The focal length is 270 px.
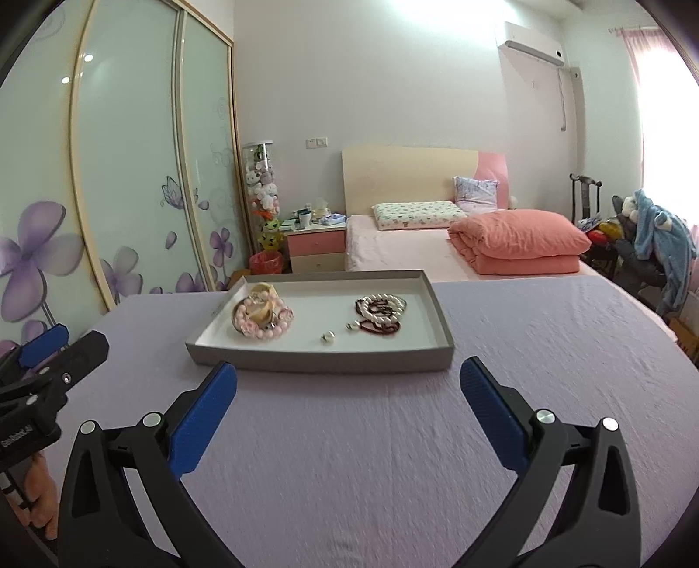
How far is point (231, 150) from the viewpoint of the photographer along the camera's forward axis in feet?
6.194

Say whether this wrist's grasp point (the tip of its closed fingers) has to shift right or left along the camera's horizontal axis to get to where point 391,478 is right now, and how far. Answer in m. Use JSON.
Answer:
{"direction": "right", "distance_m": 0.033}

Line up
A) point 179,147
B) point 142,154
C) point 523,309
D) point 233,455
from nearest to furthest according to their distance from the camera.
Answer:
point 233,455
point 523,309
point 142,154
point 179,147

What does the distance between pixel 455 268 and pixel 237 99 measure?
86.71 inches

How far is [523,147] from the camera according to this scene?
6.465 ft

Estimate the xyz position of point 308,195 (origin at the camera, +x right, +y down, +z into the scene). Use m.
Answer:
(-0.345, -0.748, 2.208)

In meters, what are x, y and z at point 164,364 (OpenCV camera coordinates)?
(-0.265, 0.116, 0.307)

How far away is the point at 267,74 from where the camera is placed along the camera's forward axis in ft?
5.627

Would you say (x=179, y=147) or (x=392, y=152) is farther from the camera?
(x=392, y=152)

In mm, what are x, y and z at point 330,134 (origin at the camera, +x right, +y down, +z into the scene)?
(-150, -1233, 1988)

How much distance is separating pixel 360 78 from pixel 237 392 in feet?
7.800

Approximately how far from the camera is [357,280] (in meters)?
0.466

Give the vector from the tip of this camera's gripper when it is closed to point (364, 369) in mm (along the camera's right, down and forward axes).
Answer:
(16, 57, 154)

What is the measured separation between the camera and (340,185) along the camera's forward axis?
7.149 feet

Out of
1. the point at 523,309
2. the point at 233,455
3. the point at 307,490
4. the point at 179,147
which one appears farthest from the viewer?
the point at 179,147

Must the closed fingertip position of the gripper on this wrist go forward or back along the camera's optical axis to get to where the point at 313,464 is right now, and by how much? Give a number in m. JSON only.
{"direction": "forward", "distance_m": 0.062}

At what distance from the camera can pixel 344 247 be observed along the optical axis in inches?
79.86

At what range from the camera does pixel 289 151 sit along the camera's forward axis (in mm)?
2039

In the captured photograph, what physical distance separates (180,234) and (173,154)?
0.475 meters

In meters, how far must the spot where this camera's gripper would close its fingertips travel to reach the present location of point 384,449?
0.133

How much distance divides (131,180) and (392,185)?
1.859m

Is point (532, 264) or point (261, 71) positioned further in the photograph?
point (261, 71)

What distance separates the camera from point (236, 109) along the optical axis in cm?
184.0

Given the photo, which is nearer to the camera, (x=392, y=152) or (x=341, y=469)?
(x=341, y=469)

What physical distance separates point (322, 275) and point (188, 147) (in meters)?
1.457

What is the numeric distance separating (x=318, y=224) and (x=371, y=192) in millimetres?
518

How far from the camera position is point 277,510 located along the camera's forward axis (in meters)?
0.149
